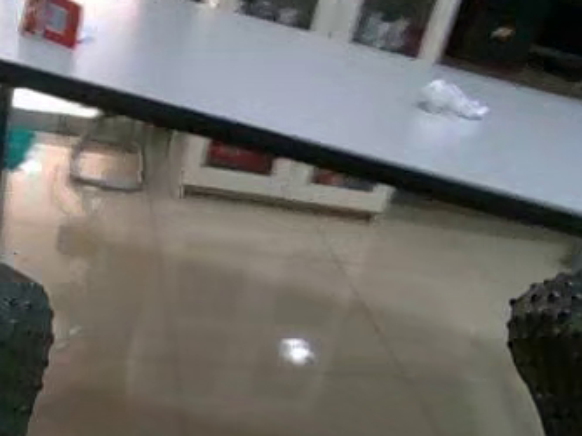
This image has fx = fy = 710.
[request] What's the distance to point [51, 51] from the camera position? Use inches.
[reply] 31.3
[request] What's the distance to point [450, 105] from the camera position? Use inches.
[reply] 37.9
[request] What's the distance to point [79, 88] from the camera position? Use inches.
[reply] 29.0
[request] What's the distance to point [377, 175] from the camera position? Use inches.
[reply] 28.8
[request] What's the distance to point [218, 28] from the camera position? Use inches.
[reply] 43.1
